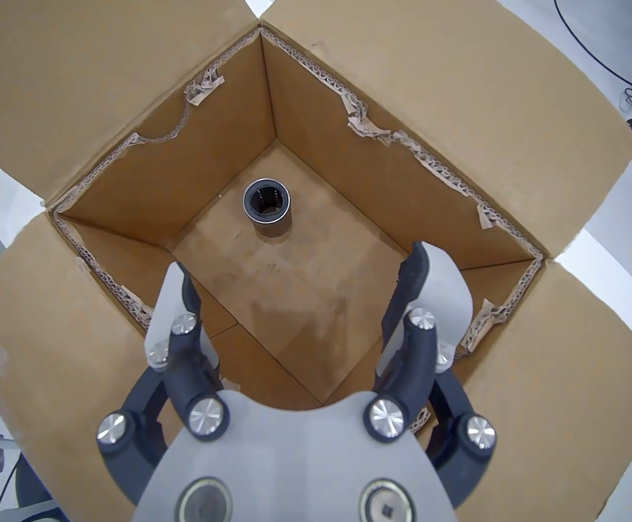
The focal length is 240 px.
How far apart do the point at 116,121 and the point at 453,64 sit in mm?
253

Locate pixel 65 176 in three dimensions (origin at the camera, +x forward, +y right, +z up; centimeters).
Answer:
(15.5, -18.3, 6.1)

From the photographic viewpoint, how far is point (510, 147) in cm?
16.4

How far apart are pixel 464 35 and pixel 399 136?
89 mm

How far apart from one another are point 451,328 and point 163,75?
24.5cm

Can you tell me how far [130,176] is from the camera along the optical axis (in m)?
0.19

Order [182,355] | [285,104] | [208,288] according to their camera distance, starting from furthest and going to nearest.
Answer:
1. [208,288]
2. [285,104]
3. [182,355]

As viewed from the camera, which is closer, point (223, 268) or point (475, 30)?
point (475, 30)

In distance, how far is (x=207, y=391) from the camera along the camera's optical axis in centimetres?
6.6

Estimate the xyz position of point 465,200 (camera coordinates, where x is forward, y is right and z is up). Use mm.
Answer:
(179, 113, 46)

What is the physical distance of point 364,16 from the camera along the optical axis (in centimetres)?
17.0

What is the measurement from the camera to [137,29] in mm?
145

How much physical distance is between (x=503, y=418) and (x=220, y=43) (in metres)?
0.34

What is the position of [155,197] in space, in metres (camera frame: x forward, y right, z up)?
(0.230, -0.163, 0.064)

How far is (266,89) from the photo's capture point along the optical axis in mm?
242

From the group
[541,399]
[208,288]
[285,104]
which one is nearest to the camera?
[541,399]

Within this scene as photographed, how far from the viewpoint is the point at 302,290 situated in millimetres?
308

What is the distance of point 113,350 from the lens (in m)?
0.14

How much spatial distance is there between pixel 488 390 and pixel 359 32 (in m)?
0.27

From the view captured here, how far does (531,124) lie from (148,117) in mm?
285

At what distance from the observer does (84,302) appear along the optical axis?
0.15 meters

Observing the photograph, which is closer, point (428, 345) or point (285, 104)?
point (428, 345)
